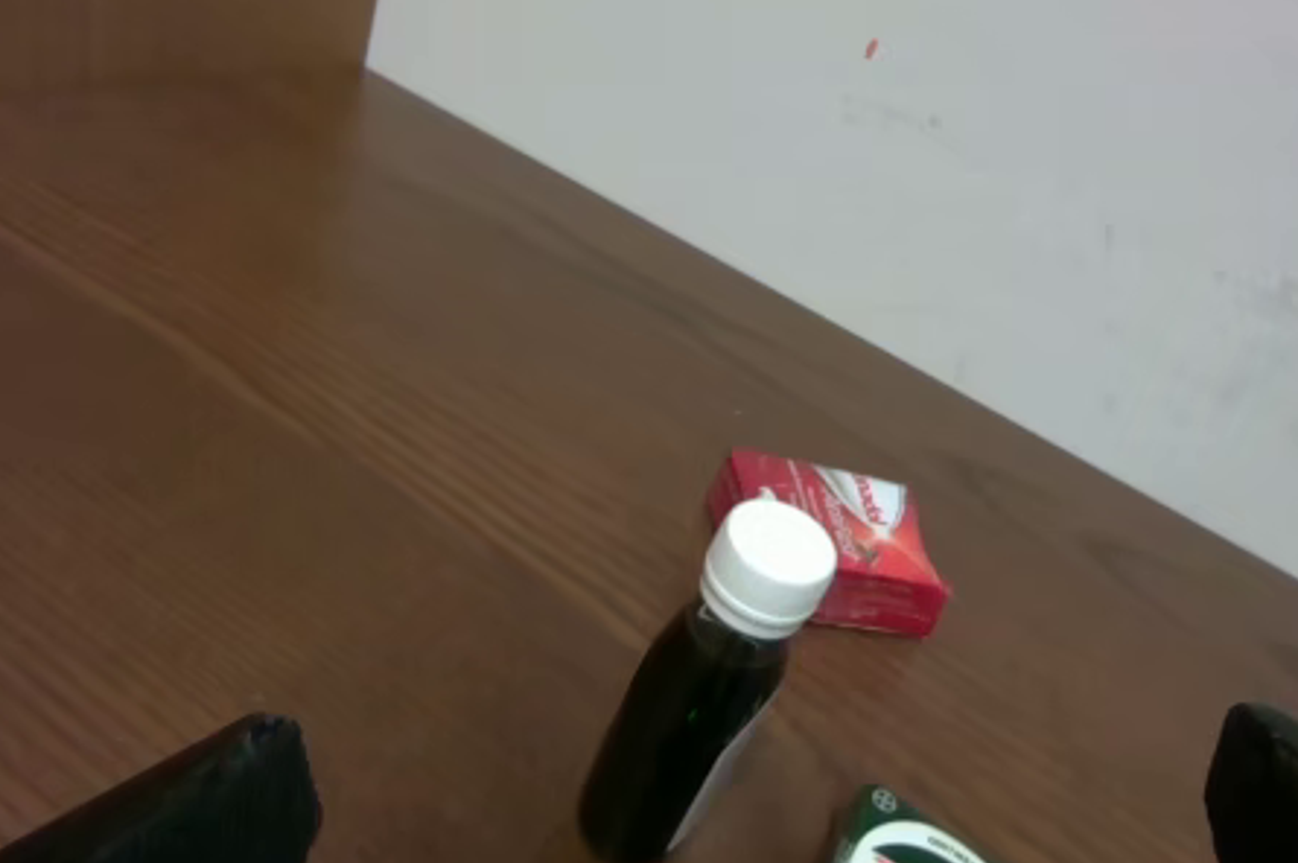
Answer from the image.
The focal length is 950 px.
<question>What's the minimum gripper opening that fits around the white cap at (768, 572) in cm?</question>
<answer>2.9cm</answer>
<question>What's the minimum gripper opening that fits around the dark bottle in cm?</question>
<answer>3.2cm</answer>
<question>Find the depth of the red box. Answer in cm.</question>
<answer>37.6cm</answer>
